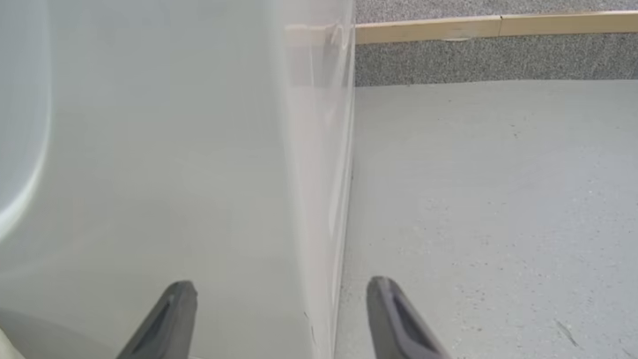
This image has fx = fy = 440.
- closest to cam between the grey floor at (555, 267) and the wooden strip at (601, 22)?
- I'd say the grey floor.
